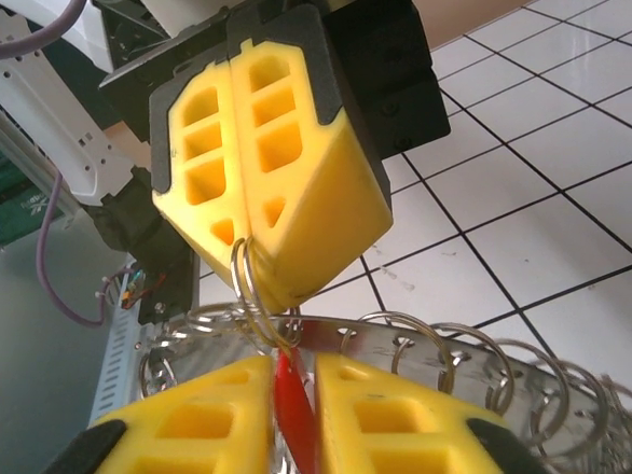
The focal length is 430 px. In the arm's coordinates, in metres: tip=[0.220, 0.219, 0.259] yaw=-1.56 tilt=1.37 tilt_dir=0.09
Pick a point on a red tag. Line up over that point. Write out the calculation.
Red tag: at (294, 417)
Where the gripper would land: (296, 377)
Error right in the picture: about 0.001 m
Error up in the picture: about -0.010 m
Picture right, in the arm's axes = (cos(yaw), sin(yaw)) = (cos(-1.56), sin(-1.56)) = (0.011, -1.000)
Picture up, in the arm's axes = (-sin(yaw), cos(yaw)) = (1.000, 0.011)
Move = error right * picture right + error up * picture up = 0.001 * (0.011, -1.000) + (-0.010) * (1.000, 0.011) = (-0.010, -0.001) m
New position = tip + move = (0.220, 0.219) + (-0.010, -0.001) = (0.210, 0.218) m
Length of the move = sqrt((-0.010)^2 + (-0.001)^2) = 0.010 m
Lined up before moving (within 0.02 m)? 0.010 < 0.02, so yes
